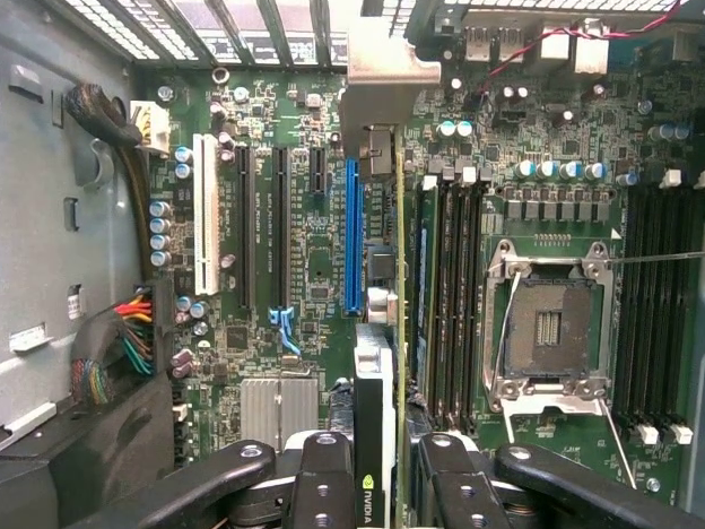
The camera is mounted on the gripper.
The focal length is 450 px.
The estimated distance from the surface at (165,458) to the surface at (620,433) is 0.26 meters.
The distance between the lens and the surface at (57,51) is 0.18 meters.
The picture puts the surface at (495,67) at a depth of 0.24 meters.
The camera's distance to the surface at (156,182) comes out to 0.25 meters.
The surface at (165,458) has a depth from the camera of 0.23 meters.
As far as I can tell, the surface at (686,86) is 0.25 meters from the camera.
